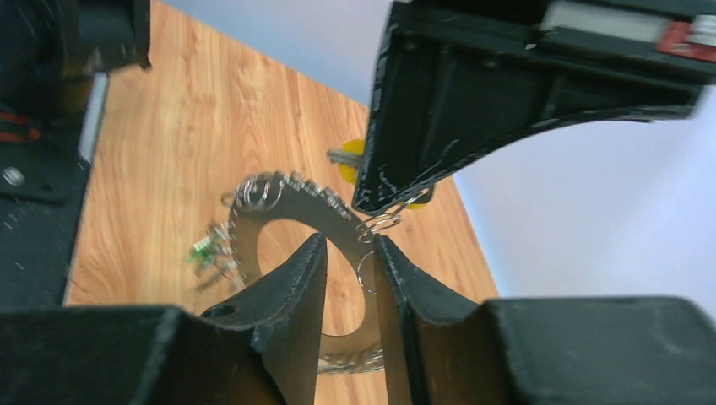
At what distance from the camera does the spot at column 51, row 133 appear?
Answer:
12.4 in
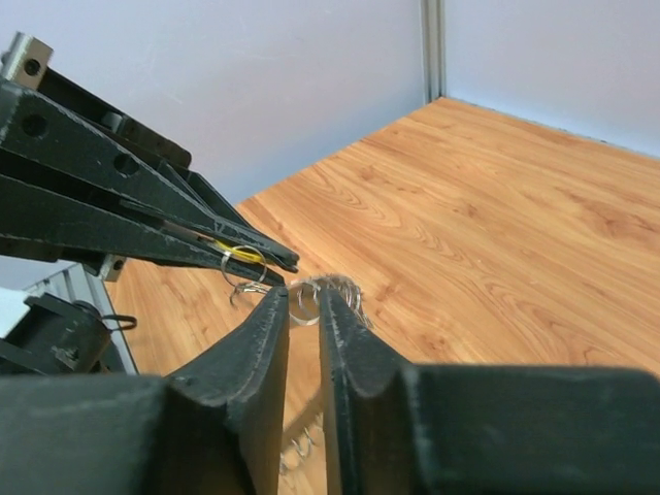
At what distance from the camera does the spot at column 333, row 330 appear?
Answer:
4.1 in
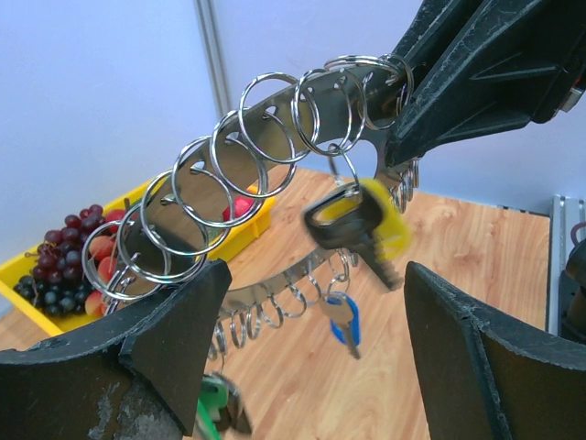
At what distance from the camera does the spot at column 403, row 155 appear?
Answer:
5.1 in
